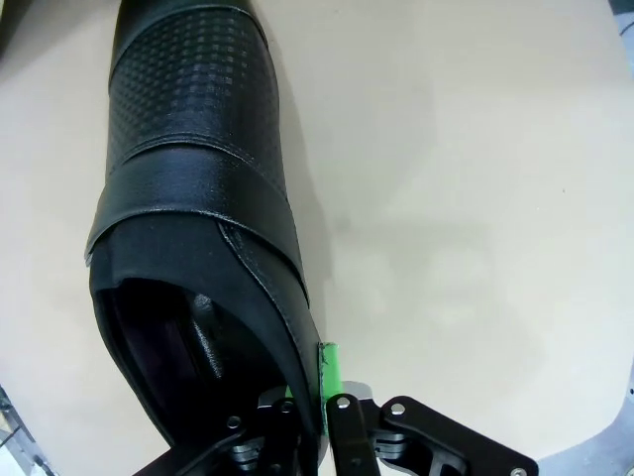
Are the camera and the point at (x=289, y=84) separated by more than 10 inches?
1: No
2: Yes
1
Are the camera and the point at (x=329, y=327) separated by more than 10 inches?
1: Yes
2: No
2
Are the camera and the point at (x=113, y=103) separated by more than 8 inches?
1: Yes
2: No
2
